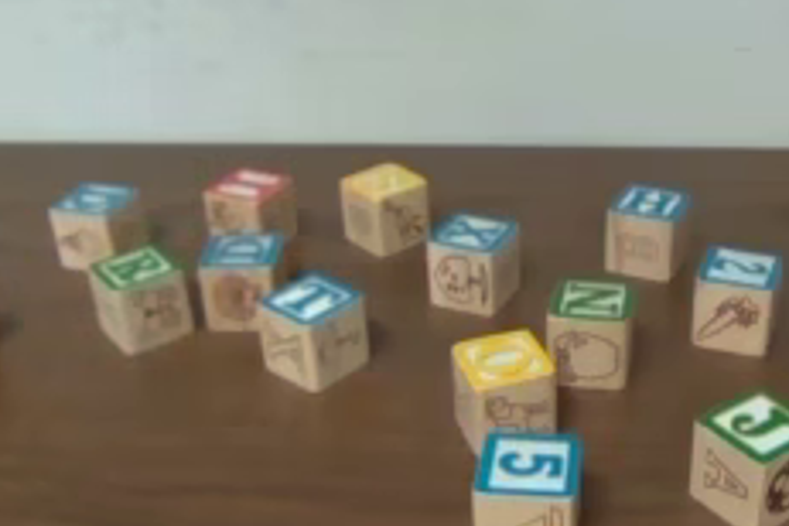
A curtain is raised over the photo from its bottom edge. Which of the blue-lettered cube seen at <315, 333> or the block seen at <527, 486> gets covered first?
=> the block
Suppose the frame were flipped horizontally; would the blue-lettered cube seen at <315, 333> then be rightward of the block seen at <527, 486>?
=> yes
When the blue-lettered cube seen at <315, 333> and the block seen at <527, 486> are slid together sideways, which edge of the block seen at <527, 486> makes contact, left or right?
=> left
